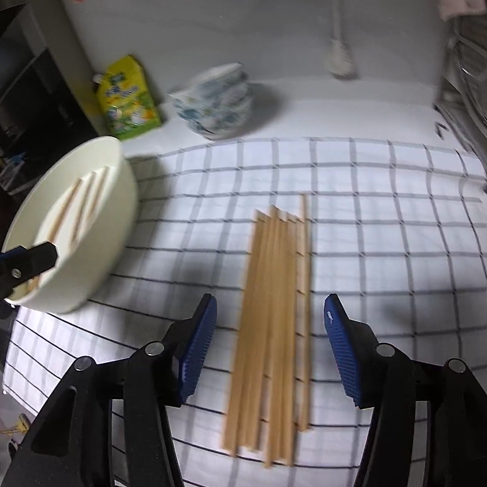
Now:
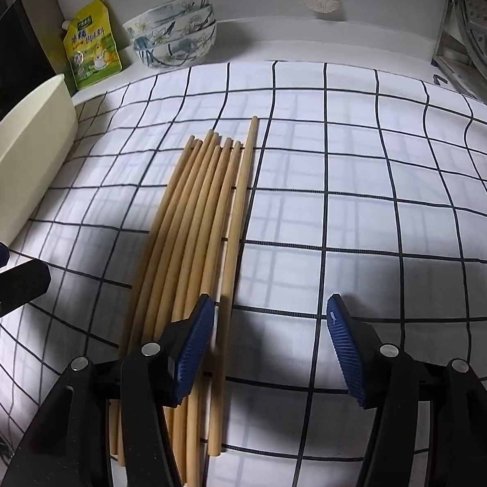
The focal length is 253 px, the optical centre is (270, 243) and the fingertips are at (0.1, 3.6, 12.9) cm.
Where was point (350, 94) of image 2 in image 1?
[372, 168]
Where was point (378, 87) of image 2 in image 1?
[391, 159]
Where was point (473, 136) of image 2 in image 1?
[467, 187]
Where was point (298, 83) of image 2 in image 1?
[331, 159]
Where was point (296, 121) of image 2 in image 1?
[335, 195]
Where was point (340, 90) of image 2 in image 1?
[364, 164]
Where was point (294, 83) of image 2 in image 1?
[328, 159]
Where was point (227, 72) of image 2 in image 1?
[272, 148]
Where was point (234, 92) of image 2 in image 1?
[282, 168]
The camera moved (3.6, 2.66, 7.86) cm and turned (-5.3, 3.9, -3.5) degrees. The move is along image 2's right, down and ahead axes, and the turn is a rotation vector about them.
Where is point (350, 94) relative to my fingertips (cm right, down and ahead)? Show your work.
Same point in image 1: (372, 168)
Lens distortion: too large to triangulate
Depth ~ 19.0 cm
Right of the camera ~ 7.2 cm
Down from the camera ~ -13.3 cm
Offset = (right, down, depth) - fingertips = (7.2, -13.3, 19.0) - (0.1, 3.6, 12.9) = (7.1, -16.9, 6.1) cm
Would the fingertips close on that exact spot? no
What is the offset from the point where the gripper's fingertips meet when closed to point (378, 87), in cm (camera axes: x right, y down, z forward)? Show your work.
Same point in image 1: (391, 159)
Lens distortion: too large to triangulate
Depth ~ 17.7 cm
Right of the camera ~ 9.5 cm
Down from the camera ~ -13.7 cm
Offset = (right, down, depth) - fingertips = (9.5, -13.7, 17.7) - (0.1, 3.6, 12.9) = (9.4, -17.3, 4.8) cm
Would the fingertips close on that exact spot? no
